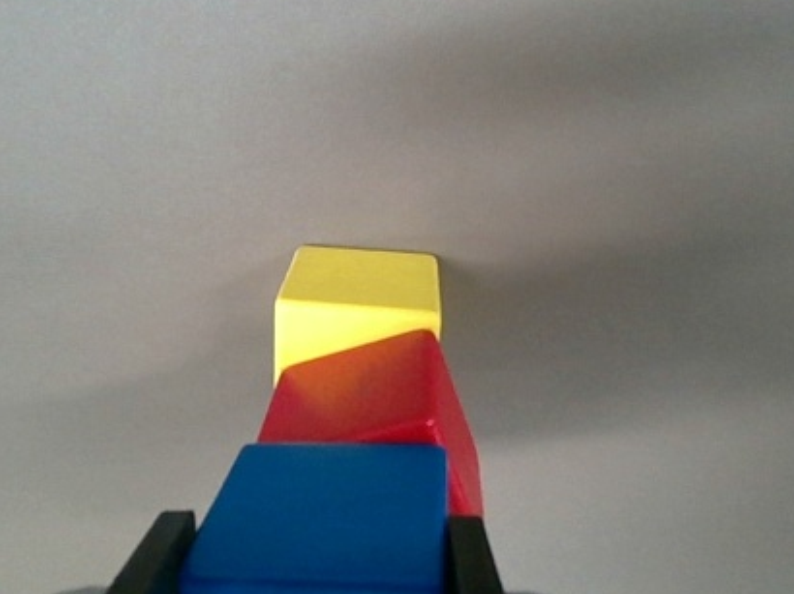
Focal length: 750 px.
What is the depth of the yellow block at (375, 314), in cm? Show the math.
Physical span ≈ 4.8 cm
Opposite edges: (275, 314), (440, 314)
Span in the image = 440 - 275 = 165 px
Depth = focal length · physical span / span in the image = 750 · 4.8 / 165 = 21.8 cm
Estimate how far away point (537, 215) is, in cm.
25.5
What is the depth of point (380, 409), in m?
0.19
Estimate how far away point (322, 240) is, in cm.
26.2
